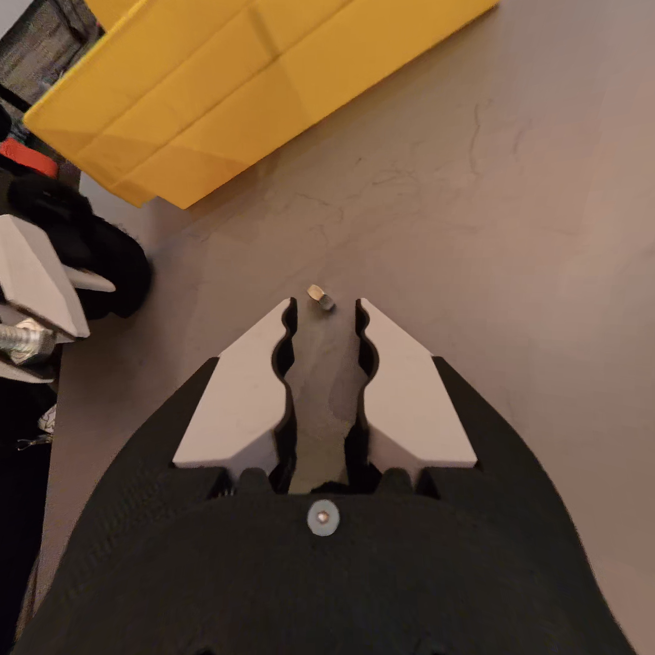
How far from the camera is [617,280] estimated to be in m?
0.119

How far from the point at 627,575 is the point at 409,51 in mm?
285

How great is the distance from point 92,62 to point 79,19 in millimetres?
4135

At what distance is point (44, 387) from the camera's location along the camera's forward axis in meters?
0.304

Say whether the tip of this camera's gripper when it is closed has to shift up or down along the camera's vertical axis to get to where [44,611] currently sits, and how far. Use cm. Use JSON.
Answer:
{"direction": "down", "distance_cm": 5.8}

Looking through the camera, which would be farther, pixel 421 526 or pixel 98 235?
pixel 98 235

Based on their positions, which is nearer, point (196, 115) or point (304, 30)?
point (304, 30)

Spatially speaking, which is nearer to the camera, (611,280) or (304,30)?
(611,280)

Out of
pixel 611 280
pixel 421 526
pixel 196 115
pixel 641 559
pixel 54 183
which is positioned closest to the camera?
pixel 421 526

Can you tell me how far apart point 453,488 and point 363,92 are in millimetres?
244

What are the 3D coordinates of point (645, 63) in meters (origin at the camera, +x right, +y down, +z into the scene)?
(0.152, -0.127, 0.132)

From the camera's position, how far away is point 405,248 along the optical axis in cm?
15.9

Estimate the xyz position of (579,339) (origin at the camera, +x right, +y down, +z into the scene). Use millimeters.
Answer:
(109, 5, 119)

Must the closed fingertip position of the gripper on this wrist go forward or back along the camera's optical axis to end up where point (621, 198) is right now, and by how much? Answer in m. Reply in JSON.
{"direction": "back", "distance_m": 0.028}

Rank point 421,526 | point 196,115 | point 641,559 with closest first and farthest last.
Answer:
point 421,526 → point 641,559 → point 196,115

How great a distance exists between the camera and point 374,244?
0.549 feet

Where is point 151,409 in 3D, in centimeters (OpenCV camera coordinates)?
(-13.4, 6.2, 20.9)

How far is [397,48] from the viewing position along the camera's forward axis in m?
0.174

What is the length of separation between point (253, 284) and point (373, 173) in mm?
110

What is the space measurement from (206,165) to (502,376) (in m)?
0.243

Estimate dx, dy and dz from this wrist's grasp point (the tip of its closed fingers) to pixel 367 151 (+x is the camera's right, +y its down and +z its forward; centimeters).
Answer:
(2.6, -10.3, 3.1)

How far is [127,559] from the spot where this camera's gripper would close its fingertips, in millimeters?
125

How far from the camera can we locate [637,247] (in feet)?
0.388

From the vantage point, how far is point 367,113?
0.191 metres

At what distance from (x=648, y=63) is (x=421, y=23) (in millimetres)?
117

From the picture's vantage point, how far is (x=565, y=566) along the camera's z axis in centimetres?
4.7

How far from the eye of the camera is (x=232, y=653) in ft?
0.119
